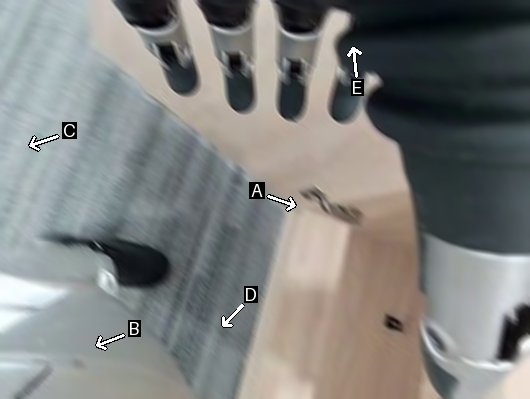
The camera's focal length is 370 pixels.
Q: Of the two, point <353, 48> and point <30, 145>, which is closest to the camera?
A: point <353, 48>
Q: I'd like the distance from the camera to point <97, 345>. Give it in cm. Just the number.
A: 21.6
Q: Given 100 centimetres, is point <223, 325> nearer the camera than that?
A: Yes
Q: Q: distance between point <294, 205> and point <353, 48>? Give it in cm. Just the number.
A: 59.3
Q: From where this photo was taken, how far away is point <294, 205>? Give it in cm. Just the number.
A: 65.2
